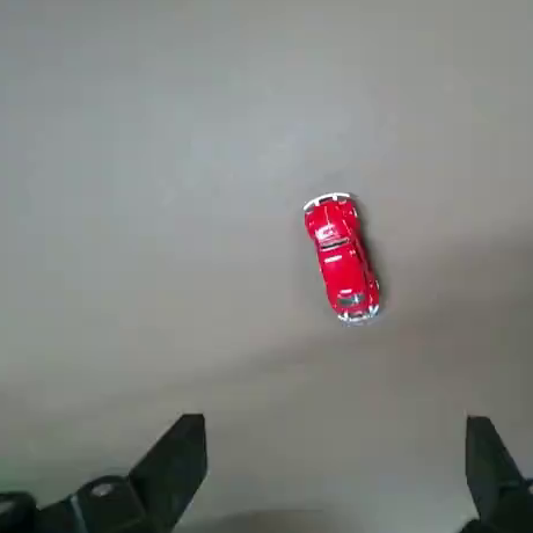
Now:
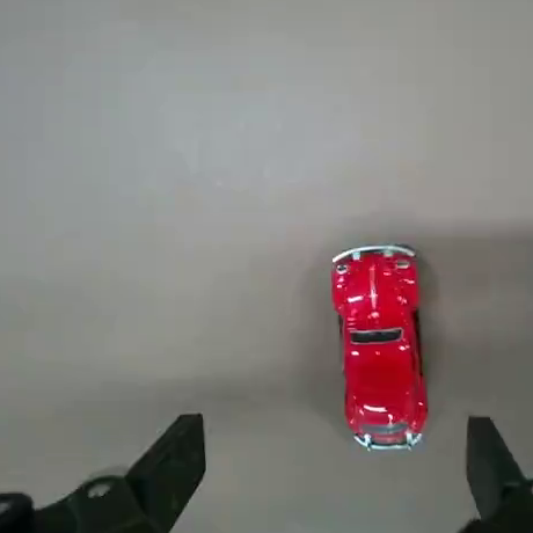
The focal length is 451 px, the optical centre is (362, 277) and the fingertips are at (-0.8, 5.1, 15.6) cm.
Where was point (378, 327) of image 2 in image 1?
[335, 240]
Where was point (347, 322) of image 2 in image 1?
[318, 244]
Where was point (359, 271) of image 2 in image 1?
[319, 210]
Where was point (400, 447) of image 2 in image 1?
[366, 317]
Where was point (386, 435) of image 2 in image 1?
[355, 306]
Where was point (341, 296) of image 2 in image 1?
[311, 227]
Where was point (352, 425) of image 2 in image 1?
[335, 308]
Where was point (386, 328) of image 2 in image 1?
[339, 239]
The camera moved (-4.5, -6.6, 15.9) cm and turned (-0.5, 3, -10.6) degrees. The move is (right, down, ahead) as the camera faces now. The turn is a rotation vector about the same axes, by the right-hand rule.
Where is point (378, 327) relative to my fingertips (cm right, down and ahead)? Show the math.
Match in image 1: (335, 240)
Lens distortion: small
With the camera's turn undone = (335, 240) rotated by (0.5, -3, 10.6) degrees = (319, 229)
Disparity in y = 229 - 327 = -98 px
Pixels from centre = 229 - 277 = -48 px
Depth = (focal length · move down - pixels from centre · move ahead) / disparity = (451 · (-6.6) - (-48) · 15.9) / (-98) = (-2976.6 - (-763.2)) / (-98) = -2213.4 / (-98) = 22.6 cm
Right of the camera = (x - centre x) · depth / focal length = (378 - 362) · 22.6 / 451 = 0.8 cm
Down from the camera = (y - centre y) · depth / focal length = (327 - 277) · 22.6 / 451 = 2.5 cm
Offset = (right, down, depth) - fingertips = (0.8, 2.5, 22.6) - (-0.8, 5.1, 15.6) = (1.6, -2.6, 7.0) cm
Between the fingers? no
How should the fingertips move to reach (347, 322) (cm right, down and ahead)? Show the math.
Match in image 1: (318, 244)
Lens distortion: small
With the camera's turn undone = (318, 244) rotated by (0.5, -3, 10.6) degrees = (301, 230)
Disparity in y = 230 - 322 = -92 px
Pixels from centre = 230 - 277 = -47 px
Depth = (focal length · move down - pixels from centre · move ahead) / disparity = (451 · (-6.6) - (-47) · 15.9) / (-92) = (-2976.6 - (-747.3)) / (-92) = -2229.3 / (-92) = 24.2 cm
Right of the camera = (x - centre x) · depth / focal length = (347 - 362) · 24.2 / 451 = -0.8 cm
Down from the camera = (y - centre y) · depth / focal length = (322 - 277) · 24.2 / 451 = 2.4 cm
Offset = (right, down, depth) - fingertips = (-0.8, 2.4, 24.2) - (-0.8, 5.1, 15.6) = (0.0, -2.7, 8.6) cm
Between the fingers? no
